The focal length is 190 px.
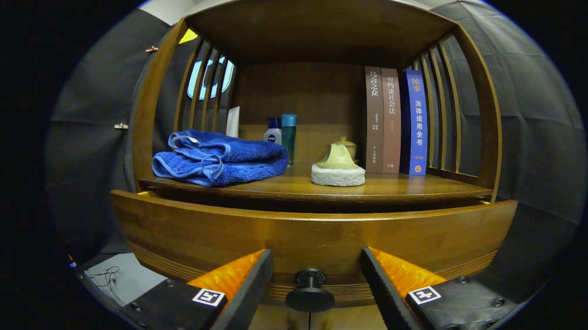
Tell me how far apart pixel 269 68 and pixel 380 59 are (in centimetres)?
33.4

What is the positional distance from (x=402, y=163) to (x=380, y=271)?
1.064 feet

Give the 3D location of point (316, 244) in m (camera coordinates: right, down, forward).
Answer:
(0.016, 0.071, 0.134)

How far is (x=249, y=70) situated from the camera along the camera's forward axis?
51.8cm

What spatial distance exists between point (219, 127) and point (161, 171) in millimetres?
257

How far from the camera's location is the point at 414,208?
171mm

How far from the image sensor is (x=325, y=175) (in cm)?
23.4

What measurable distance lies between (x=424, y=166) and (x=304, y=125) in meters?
0.332

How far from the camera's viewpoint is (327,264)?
0.133 meters

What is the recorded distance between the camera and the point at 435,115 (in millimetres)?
328

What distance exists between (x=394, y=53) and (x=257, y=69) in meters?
0.403

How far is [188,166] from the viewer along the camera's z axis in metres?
0.210

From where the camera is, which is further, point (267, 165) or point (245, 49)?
point (245, 49)

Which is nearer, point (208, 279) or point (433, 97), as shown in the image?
point (208, 279)

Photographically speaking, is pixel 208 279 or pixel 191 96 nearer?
pixel 208 279

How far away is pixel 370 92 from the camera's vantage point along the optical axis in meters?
0.339

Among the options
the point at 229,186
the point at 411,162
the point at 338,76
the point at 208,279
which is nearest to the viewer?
the point at 208,279

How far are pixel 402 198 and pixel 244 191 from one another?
16.9 centimetres

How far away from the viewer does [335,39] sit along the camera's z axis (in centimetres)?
35.1

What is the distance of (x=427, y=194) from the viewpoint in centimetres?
16.9

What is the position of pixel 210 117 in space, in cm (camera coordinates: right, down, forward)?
(-21.6, -14.0, 43.4)

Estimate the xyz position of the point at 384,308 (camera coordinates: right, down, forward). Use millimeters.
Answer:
(45, 89, 63)

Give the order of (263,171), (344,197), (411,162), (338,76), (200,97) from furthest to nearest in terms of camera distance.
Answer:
1. (338,76)
2. (200,97)
3. (411,162)
4. (263,171)
5. (344,197)
